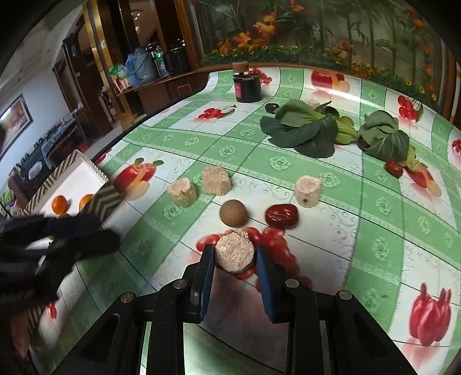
Question: What would a ruler say the red date near (284, 215) is, lengthwise?
Answer: 1.0 inches

Question: Measured side to side, is the red date near (284, 215) larger than 0.3 inches?
Answer: Yes

Question: For a 2 inches opening, is the brown round fruit near (232, 213) narrow enough?
Answer: Yes

